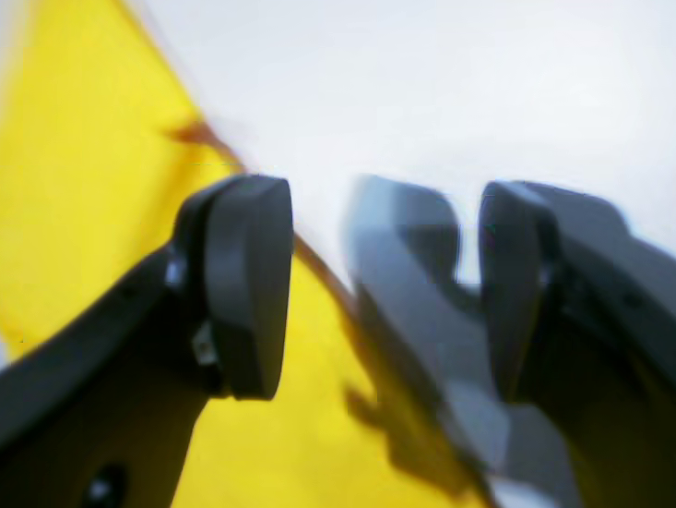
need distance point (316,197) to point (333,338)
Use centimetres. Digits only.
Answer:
4.6
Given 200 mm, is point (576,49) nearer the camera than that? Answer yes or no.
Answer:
Yes.
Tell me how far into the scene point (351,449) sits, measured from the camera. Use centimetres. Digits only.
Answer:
17.0
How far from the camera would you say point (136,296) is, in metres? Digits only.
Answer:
0.081
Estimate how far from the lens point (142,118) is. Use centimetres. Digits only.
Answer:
19.8
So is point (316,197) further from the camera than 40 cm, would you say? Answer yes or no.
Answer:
No.
